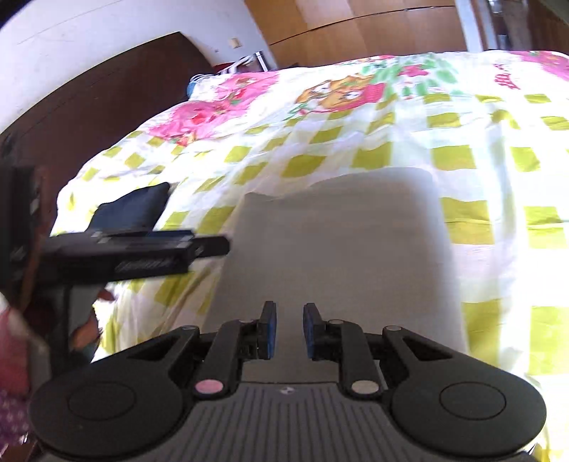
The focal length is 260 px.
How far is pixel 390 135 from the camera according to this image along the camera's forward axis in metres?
0.336

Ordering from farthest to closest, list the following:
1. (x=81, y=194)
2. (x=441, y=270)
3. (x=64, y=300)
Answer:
(x=81, y=194)
(x=441, y=270)
(x=64, y=300)

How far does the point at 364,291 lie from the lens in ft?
0.593

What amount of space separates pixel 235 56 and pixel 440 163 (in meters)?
1.944

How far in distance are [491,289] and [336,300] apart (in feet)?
0.402

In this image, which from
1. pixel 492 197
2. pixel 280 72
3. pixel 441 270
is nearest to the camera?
pixel 441 270

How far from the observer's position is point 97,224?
0.470m

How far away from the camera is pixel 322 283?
200mm

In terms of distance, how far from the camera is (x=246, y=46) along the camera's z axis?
166.6 centimetres

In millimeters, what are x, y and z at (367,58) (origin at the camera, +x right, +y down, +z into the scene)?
(362, -831, 917)

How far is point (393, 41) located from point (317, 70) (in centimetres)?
121.4

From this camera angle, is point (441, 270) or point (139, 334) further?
point (139, 334)

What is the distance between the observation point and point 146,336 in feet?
0.898

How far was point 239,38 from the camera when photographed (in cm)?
159.5

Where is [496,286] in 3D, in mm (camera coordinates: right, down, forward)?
(159, 31, 151)

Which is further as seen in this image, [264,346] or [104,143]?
[104,143]

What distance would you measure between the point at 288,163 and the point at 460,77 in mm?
499

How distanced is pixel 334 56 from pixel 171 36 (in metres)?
1.333

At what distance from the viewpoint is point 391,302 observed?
0.167 metres

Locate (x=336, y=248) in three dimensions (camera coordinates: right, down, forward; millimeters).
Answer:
(42, 2, 219)

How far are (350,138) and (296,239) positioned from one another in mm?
242

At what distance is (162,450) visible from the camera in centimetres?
3.4

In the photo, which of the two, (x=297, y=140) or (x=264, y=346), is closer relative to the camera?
(x=264, y=346)
